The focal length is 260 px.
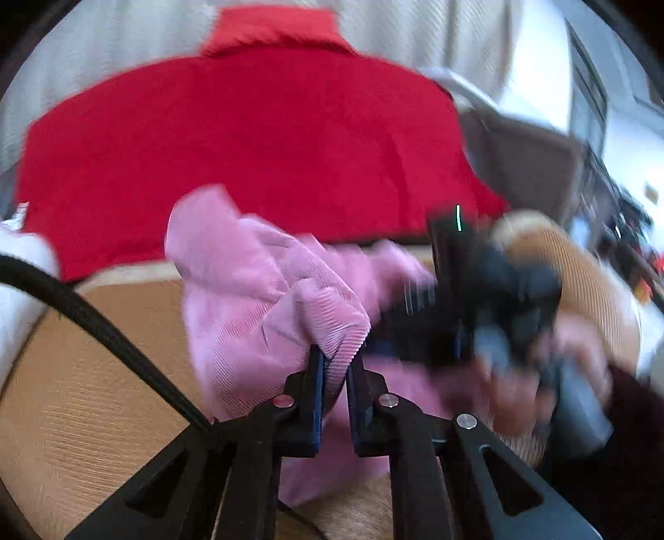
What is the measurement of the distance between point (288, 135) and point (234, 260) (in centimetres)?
45.1

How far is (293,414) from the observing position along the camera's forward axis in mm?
78

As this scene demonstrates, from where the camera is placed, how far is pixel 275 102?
1.496 ft

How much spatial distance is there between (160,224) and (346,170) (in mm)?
411

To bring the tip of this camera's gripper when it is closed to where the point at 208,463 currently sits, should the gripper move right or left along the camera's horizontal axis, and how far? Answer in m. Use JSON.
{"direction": "left", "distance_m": 0.036}

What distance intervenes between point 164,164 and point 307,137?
0.318 m

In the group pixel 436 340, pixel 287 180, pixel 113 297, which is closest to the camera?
pixel 436 340

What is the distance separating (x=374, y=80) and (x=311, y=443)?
767mm

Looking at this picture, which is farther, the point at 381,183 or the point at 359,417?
the point at 381,183

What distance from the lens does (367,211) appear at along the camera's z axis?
21.00 inches

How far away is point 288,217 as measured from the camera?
0.489m

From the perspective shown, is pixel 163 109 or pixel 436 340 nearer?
pixel 436 340

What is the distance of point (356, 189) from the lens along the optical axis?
526mm

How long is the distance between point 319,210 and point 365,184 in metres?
0.126

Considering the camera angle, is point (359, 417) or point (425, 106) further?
point (425, 106)

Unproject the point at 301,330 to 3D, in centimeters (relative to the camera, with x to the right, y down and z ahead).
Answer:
(-1.5, 2.3, 12.6)

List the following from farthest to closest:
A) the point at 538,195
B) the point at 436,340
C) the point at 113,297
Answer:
the point at 538,195, the point at 113,297, the point at 436,340

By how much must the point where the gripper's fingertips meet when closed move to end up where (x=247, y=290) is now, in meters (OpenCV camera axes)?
(-0.050, -0.031, 0.015)

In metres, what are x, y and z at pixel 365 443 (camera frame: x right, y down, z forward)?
(0.011, 0.051, 0.069)

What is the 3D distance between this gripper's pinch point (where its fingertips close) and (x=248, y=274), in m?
0.067

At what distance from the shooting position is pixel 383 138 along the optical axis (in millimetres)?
542

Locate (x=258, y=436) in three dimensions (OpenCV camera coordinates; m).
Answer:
(-0.022, 0.046, 0.064)

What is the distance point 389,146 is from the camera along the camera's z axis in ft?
1.795

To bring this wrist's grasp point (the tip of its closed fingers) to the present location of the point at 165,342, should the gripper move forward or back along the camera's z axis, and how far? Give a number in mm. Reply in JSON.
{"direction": "forward", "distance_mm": 153}

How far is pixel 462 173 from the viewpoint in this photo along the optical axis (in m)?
0.658

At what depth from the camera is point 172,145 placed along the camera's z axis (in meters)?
0.404

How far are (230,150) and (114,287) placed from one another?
1.200 feet
